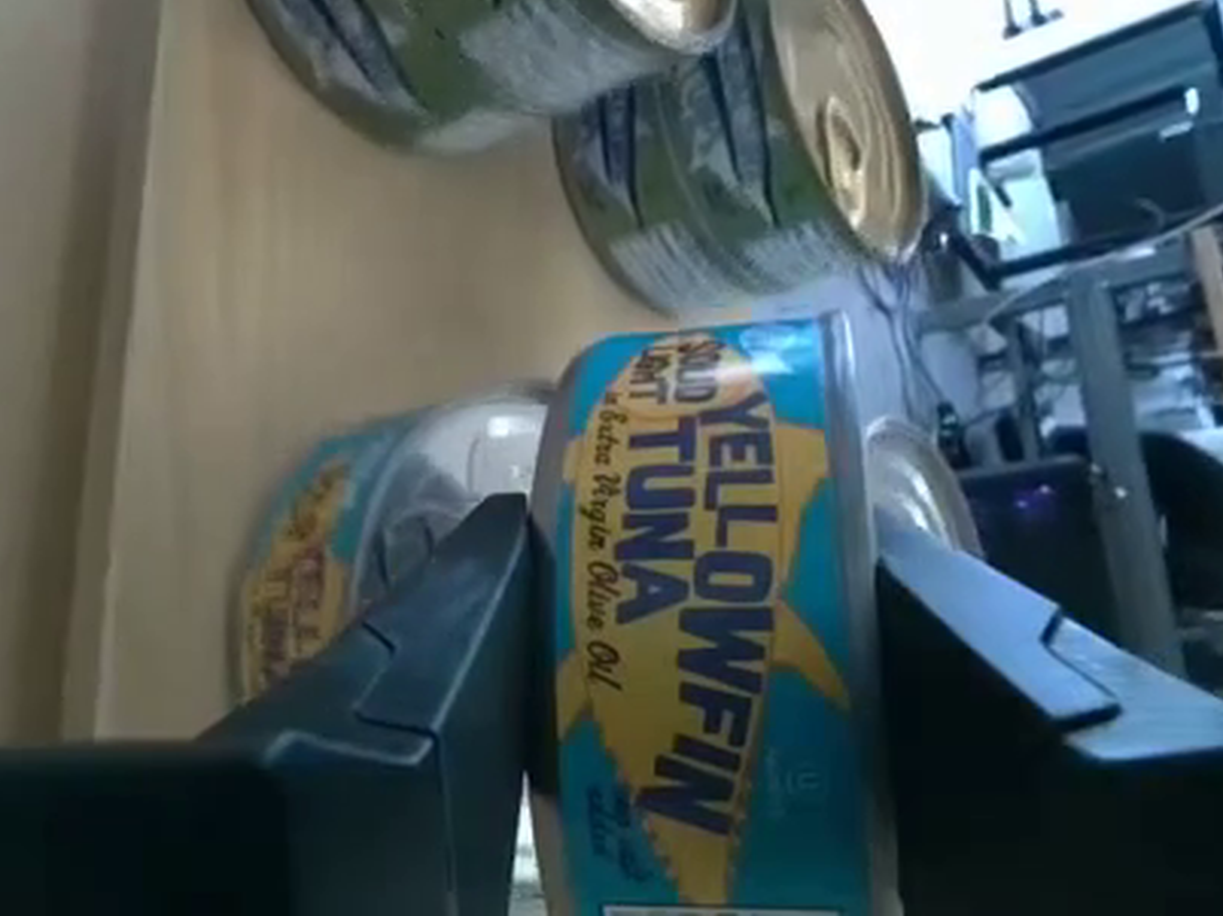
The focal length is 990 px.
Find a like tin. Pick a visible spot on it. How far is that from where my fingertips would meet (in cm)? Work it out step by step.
Where the fingertips would meet: at (697, 538), depth ≈ 10.9 cm
Like tin: at (354, 537), depth ≈ 14.2 cm
Forward = object depth - fingertip depth = 14.2 - 10.9 = 3.3 cm
Right of the fingertips ≈ -4.6 cm
Down from the fingertips ≈ 0.6 cm
Distance = sqrt(forward^2 + right^2 + down^2) = sqrt(3.3^2 + (-4.6)^2 + 0.6^2) = 5.7 cm
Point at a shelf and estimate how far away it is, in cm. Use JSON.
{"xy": [187, 278], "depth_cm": 16.4}
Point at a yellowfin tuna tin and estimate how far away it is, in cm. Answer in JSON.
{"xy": [710, 613], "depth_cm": 8.7}
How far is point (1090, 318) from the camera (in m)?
2.791
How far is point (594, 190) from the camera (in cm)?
24.7
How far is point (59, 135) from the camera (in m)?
0.198
